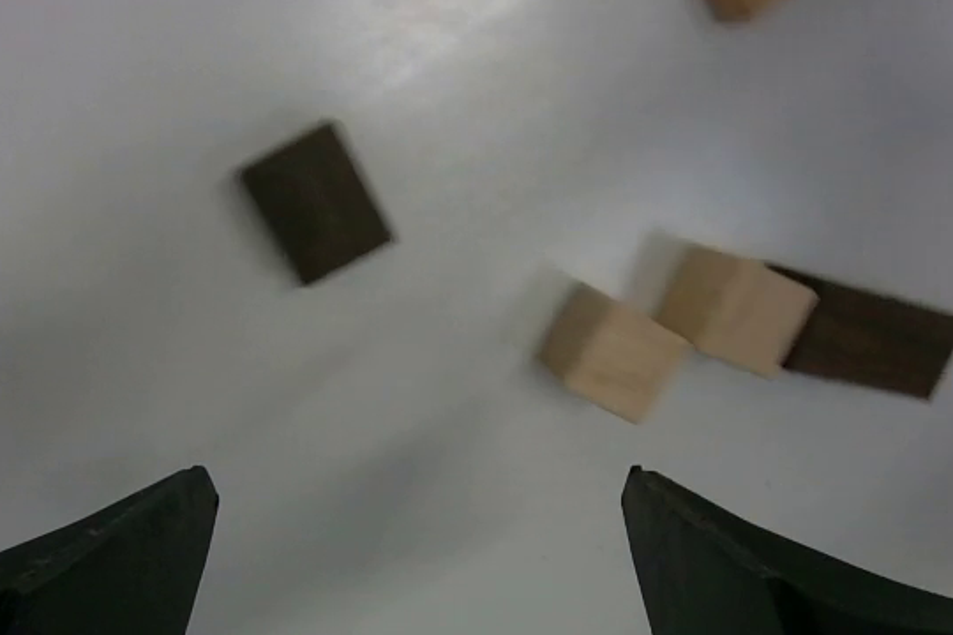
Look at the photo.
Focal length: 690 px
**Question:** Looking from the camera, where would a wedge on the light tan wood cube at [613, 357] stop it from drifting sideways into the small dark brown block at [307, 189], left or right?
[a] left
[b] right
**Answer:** a

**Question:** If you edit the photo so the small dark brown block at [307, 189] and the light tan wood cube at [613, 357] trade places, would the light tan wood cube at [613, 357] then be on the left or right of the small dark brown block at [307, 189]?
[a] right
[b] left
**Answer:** b

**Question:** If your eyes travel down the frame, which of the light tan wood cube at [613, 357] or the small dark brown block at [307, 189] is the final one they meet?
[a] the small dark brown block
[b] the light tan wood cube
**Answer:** b

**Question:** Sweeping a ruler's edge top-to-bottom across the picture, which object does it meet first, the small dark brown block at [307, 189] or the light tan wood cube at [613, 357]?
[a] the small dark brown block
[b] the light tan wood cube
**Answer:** a

